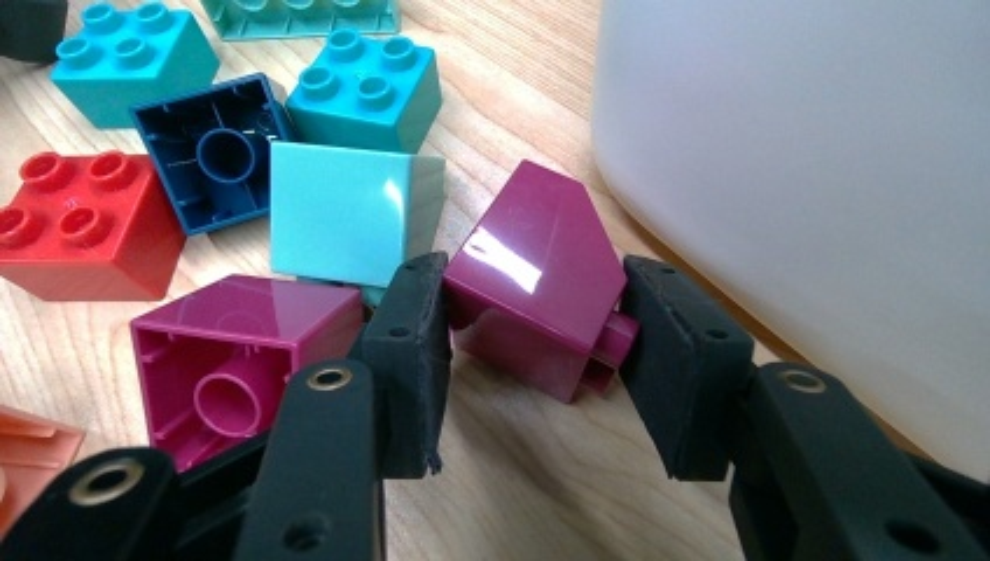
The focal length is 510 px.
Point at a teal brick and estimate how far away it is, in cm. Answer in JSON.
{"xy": [363, 104], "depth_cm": 12.8}
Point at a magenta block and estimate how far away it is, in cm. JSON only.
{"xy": [204, 356], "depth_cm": 10.1}
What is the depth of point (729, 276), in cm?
10.4
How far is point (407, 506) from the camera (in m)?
0.100
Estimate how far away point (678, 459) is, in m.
0.075
